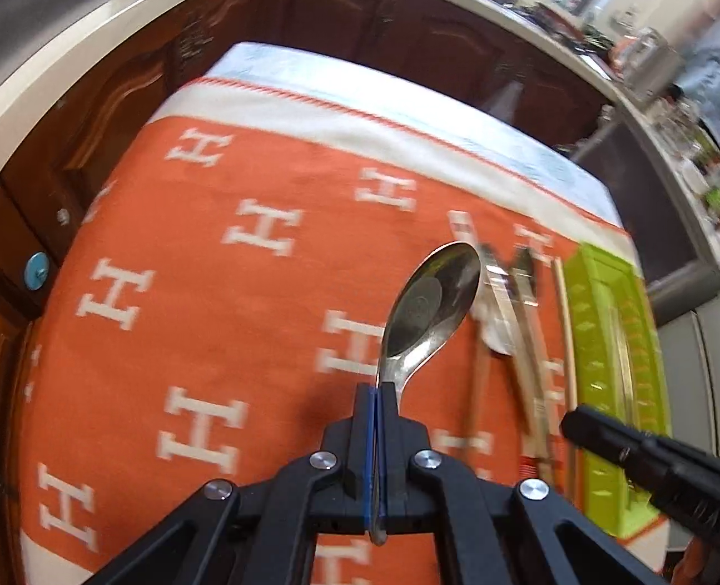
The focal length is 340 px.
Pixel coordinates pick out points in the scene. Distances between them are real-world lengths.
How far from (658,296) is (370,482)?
885 millimetres

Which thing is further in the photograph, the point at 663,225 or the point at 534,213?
the point at 663,225

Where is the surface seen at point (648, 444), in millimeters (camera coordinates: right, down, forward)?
(125, 67, 98)

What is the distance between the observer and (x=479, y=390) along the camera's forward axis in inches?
9.43

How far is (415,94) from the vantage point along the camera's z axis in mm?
406

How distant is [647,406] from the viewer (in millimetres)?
264

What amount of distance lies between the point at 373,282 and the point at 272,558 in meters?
0.214

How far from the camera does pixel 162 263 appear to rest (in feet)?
0.686

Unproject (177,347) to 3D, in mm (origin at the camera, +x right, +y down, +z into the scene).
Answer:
(-114, 34, 190)

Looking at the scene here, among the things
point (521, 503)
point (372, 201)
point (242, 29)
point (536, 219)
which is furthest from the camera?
point (242, 29)

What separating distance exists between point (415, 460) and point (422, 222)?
242 mm

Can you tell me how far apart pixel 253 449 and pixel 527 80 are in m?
1.086

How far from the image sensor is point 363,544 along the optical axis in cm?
17.0

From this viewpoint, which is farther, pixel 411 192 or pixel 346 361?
pixel 411 192

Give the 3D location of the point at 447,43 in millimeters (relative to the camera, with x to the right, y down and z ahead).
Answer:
(225, -674, 723)

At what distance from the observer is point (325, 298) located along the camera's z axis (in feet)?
0.772

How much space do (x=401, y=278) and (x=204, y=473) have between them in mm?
195

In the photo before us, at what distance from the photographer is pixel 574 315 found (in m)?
0.298

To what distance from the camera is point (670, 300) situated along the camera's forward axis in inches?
22.33

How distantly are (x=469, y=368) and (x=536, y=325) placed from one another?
0.092 metres

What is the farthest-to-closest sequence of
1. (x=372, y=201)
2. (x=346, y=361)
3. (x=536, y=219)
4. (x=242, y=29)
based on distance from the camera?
1. (x=242, y=29)
2. (x=536, y=219)
3. (x=372, y=201)
4. (x=346, y=361)

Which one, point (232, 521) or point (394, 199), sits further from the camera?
point (394, 199)

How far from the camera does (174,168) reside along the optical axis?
0.798 feet
